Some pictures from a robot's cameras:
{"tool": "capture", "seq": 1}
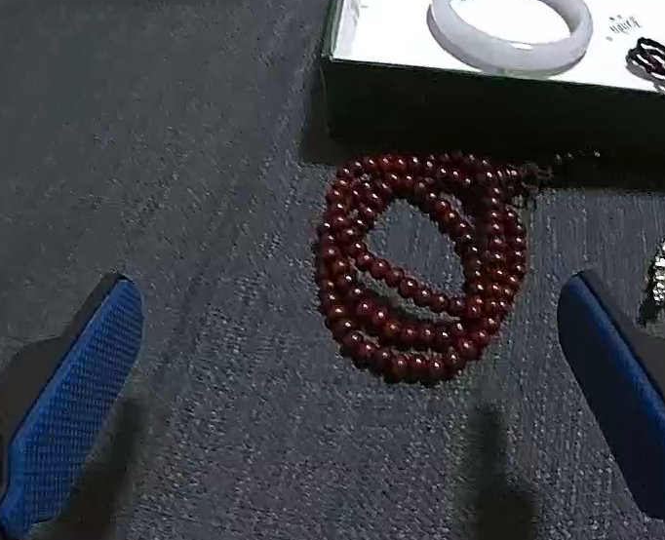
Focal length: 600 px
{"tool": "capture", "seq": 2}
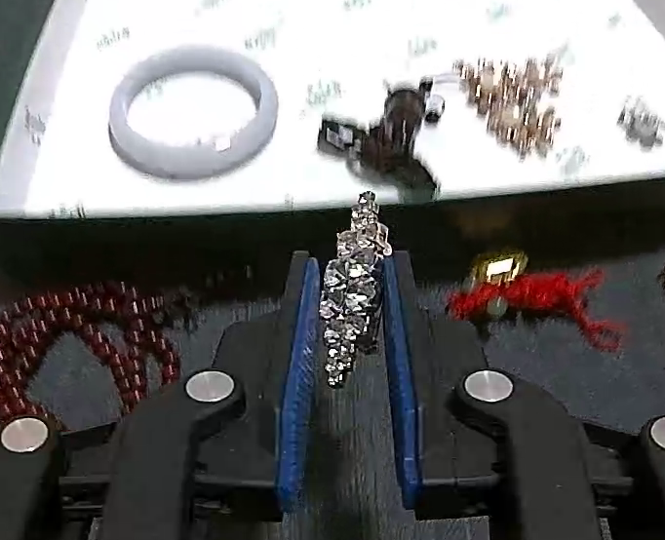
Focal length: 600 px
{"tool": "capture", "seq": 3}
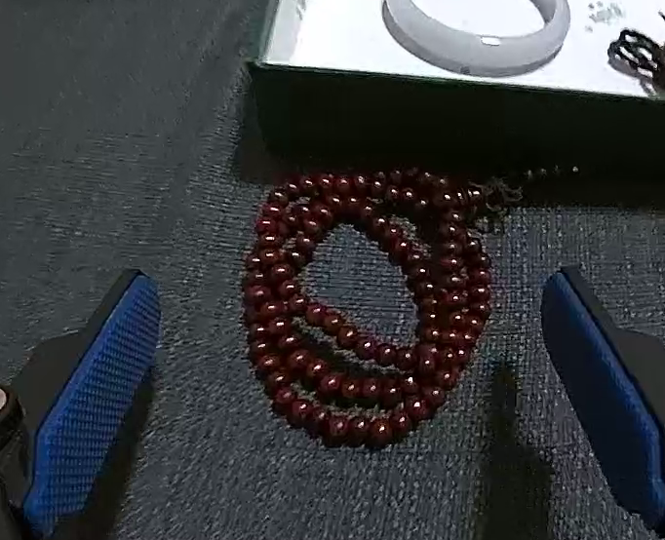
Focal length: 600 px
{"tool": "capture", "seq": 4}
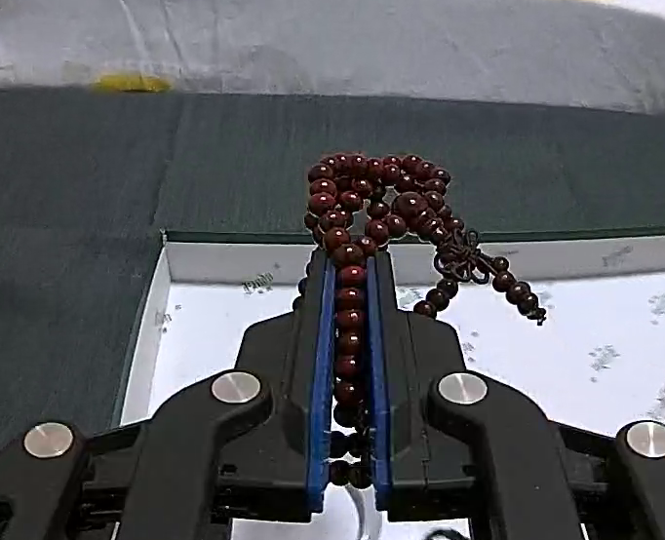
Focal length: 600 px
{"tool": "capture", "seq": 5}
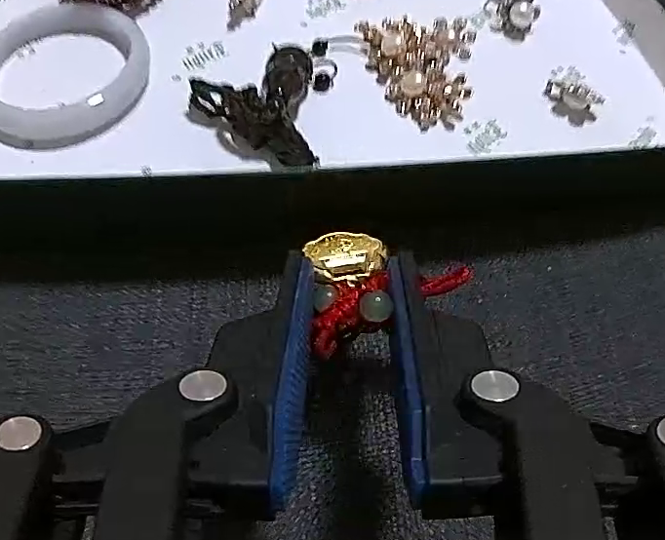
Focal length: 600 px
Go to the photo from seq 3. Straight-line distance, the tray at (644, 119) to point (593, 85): 0.052 metres.
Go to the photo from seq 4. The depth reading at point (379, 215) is 0.136 metres.
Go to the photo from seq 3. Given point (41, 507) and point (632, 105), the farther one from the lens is point (632, 105).
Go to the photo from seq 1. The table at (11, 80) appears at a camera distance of 0.216 metres.
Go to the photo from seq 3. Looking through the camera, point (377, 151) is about 0.163 metres away.
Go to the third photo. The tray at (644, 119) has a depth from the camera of 0.140 metres.
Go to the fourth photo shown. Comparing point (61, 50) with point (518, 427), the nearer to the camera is point (518, 427).
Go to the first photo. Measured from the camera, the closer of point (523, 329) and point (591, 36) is point (523, 329).
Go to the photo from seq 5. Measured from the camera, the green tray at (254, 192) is 0.150 metres away.
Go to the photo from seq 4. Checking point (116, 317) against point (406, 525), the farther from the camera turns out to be point (116, 317).
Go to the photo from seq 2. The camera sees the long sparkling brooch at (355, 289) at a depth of 0.128 metres.
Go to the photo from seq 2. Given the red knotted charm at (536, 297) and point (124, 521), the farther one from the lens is the red knotted charm at (536, 297).
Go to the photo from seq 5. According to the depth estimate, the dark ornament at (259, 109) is 0.188 metres from the camera.
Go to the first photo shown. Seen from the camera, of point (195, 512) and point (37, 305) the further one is point (37, 305).
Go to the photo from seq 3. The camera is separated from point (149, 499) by 0.126 metres.
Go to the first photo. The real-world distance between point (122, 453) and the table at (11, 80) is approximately 0.163 metres.
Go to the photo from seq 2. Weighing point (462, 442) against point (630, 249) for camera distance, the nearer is point (462, 442).
